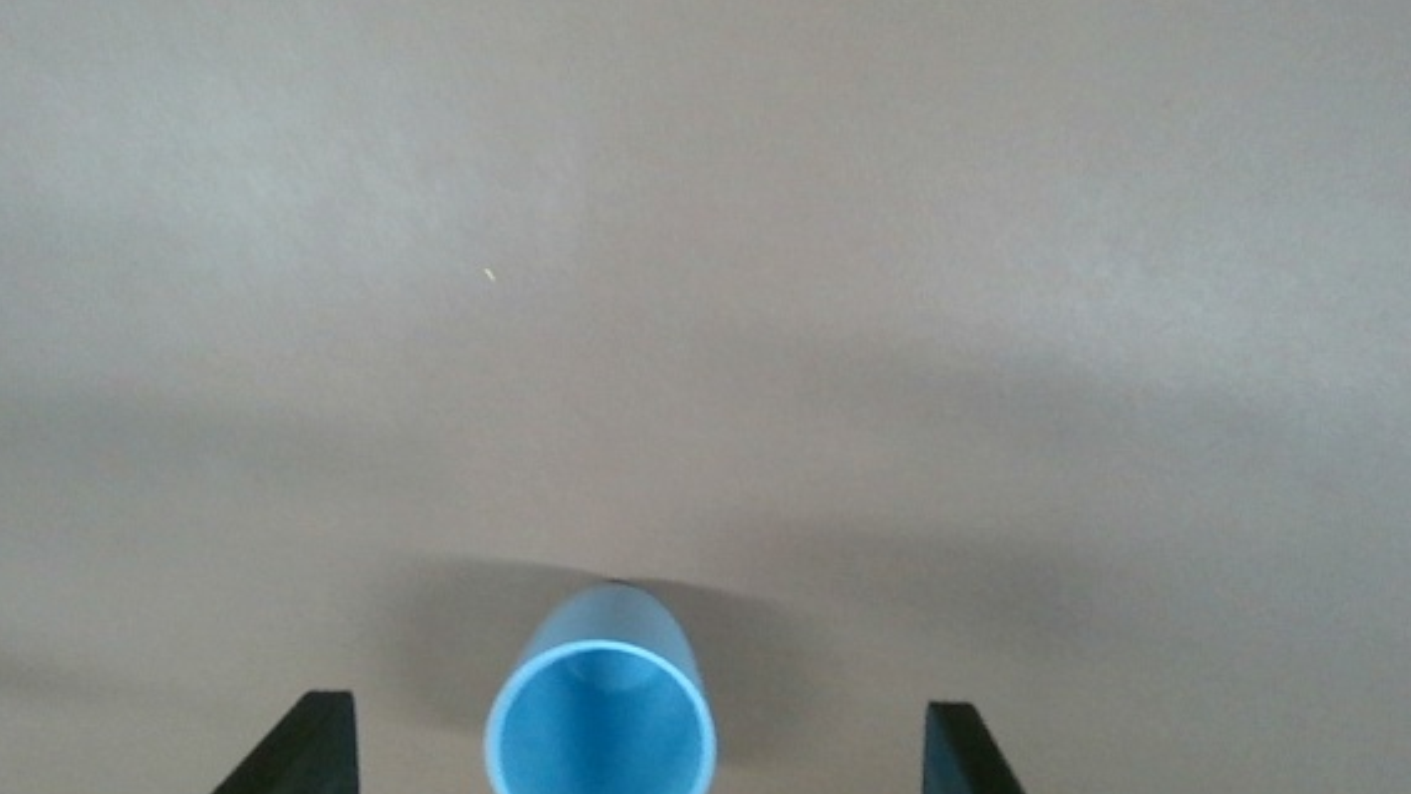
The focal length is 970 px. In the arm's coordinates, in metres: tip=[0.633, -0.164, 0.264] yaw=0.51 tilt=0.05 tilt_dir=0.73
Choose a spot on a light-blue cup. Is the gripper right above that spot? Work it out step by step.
Light-blue cup: pixel (603, 733)
Spot straight below the gripper: (653, 484)
Offset right in the image ~ -0.023 m
Offset up in the image ~ -0.101 m
Image right, in the arm's axes = (cos(yaw), sin(yaw)) = (cos(0.51), sin(0.51)) = (0.873, 0.488)
Image up, in the arm's axes = (-sin(yaw), cos(yaw)) = (-0.488, 0.873)
Move = offset right * image right + offset up * image up = -0.023 * (0.873, 0.488) + (-0.101) * (-0.488, 0.873) = (0.029, -0.099) m
Target = tip + move = (0.633, -0.164) + (0.029, -0.099) = (0.662, -0.263) m
Distance to move = sqrt(0.029**2 + (-0.099)**2) = 0.103 m
Lined up (within 0.02 m)? 0.103 >= 0.02, so no
